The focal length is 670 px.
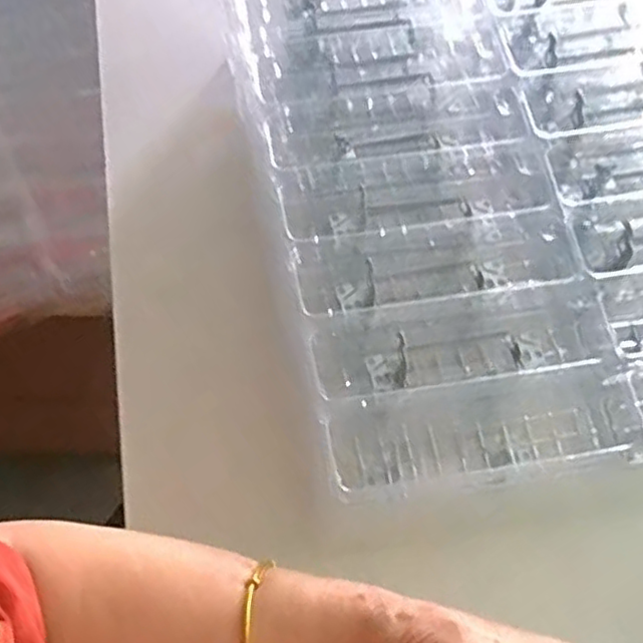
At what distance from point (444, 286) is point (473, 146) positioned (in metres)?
0.110

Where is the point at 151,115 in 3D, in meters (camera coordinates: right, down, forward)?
(-0.137, -0.157, 0.586)

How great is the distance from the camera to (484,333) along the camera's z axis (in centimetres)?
41.8

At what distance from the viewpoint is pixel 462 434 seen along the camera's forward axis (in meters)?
0.388

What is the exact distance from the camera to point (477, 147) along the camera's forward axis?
19.19 inches

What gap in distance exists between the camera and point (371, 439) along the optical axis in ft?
1.262

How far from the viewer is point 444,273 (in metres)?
0.438

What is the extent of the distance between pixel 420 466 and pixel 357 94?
265 mm

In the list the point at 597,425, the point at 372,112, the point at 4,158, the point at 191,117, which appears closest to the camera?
the point at 597,425

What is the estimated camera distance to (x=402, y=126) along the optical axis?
0.497 meters

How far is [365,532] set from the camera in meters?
0.393

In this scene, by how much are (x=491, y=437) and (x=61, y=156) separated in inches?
19.74

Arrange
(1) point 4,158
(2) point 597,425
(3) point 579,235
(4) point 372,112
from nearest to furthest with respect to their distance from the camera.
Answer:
1. (2) point 597,425
2. (3) point 579,235
3. (4) point 372,112
4. (1) point 4,158

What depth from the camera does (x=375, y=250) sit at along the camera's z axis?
0.442m

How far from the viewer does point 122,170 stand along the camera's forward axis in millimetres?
549

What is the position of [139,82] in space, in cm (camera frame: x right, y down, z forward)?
(-15.3, -19.0, 61.3)

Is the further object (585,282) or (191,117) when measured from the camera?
(191,117)

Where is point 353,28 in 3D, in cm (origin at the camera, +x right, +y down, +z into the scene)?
(2.2, -19.9, 53.9)

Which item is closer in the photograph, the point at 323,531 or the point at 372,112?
the point at 323,531

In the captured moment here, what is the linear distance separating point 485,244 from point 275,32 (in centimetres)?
22.2

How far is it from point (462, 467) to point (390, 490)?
0.145ft

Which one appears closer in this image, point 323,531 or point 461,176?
point 323,531

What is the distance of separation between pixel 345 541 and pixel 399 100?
0.303 meters
